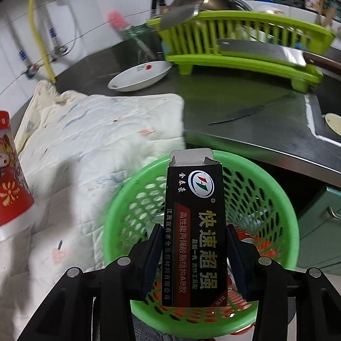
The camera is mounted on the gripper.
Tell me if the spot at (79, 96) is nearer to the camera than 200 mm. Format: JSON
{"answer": false}
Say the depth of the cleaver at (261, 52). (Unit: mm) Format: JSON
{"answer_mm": 264}
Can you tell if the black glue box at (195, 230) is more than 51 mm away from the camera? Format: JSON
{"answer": true}
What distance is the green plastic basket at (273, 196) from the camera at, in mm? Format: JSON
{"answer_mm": 213}
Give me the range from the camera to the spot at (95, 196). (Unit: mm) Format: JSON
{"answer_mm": 236}
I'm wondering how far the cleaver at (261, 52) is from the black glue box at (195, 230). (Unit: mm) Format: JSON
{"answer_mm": 364}
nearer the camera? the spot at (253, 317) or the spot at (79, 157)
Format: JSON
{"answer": "spot at (253, 317)"}
